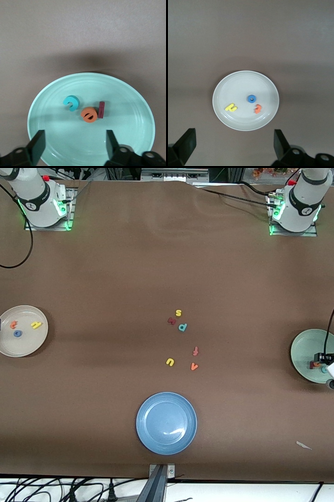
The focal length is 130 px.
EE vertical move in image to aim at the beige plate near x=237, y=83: Up
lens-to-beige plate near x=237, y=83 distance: 15.8in
